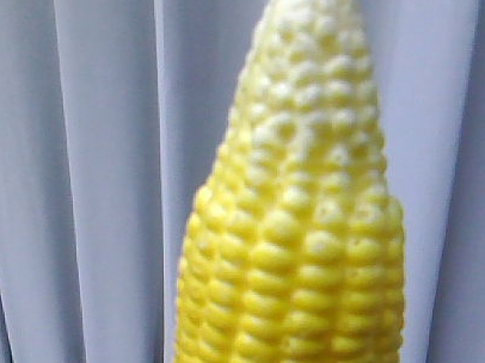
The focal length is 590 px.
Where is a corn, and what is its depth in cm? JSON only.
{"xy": [289, 283], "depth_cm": 9.0}
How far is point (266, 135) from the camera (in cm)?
9.0
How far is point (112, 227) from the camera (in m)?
0.723
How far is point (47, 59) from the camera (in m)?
0.680
